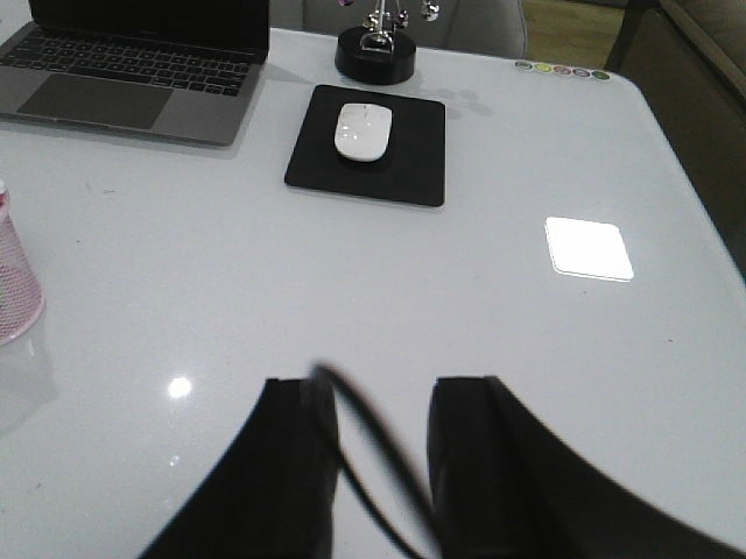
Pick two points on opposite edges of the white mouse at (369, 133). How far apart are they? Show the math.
True size ≈ 5.6 cm
Edge pixels: (337, 127), (388, 137)
Size in the image = √((388 - 337)² + (137 - 127)²) = 52 px
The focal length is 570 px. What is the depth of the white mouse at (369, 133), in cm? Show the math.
Distance from the camera = focal length · true size / size in the image = 570 · 5.6 / 52 = 61.4 cm
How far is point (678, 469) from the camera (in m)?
0.403
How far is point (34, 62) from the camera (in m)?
0.662
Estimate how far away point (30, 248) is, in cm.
48.0
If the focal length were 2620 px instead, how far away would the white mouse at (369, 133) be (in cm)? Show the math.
Distance from the camera = focal length · true size / size in the image = 2620 · 5.6 / 52 = 282.2 cm
